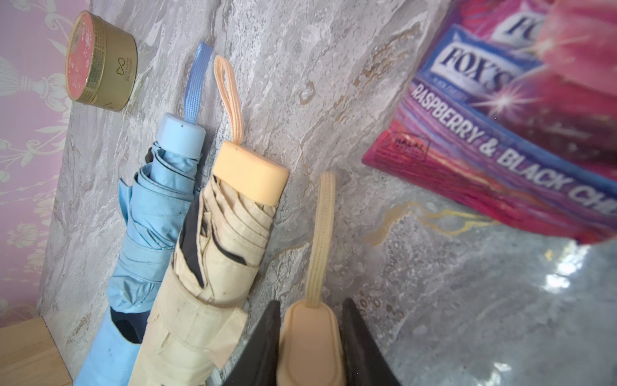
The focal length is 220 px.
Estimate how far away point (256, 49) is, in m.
0.168
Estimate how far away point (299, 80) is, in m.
0.147
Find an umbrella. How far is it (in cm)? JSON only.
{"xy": [198, 317], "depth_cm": 12.8}
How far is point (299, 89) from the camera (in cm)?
14.7
